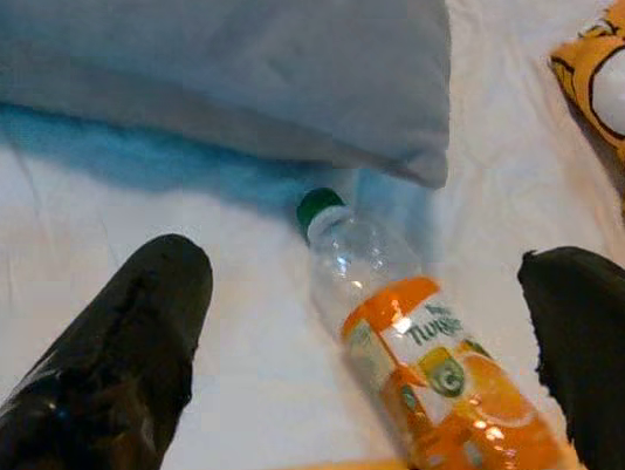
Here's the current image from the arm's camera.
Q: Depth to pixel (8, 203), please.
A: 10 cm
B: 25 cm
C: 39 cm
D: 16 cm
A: B
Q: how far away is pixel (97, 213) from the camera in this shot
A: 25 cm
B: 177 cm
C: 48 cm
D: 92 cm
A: A
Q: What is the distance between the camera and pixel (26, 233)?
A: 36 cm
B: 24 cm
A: B
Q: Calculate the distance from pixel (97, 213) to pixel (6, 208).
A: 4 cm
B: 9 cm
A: A
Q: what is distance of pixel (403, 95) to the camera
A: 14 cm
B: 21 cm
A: B
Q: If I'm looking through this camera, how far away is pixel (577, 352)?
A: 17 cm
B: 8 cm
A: B
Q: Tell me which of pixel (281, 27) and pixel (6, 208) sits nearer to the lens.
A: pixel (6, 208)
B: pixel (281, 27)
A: B
